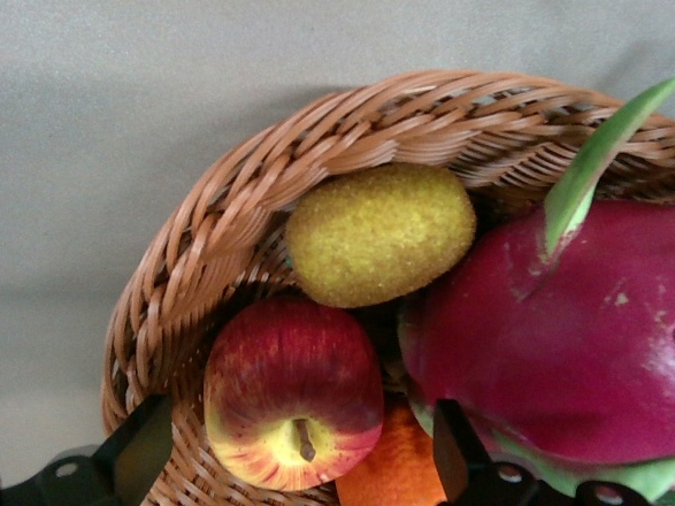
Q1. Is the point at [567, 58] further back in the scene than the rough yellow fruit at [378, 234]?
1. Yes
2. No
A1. 1.

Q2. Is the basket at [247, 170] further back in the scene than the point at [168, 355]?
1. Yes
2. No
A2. 2.

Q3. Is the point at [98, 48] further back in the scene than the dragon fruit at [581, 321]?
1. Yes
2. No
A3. 1.

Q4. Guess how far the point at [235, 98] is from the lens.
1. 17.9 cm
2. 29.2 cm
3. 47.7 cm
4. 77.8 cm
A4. 1.

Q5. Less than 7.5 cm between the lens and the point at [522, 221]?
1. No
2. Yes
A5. 1.

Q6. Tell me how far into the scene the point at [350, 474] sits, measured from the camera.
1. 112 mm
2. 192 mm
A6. 2.

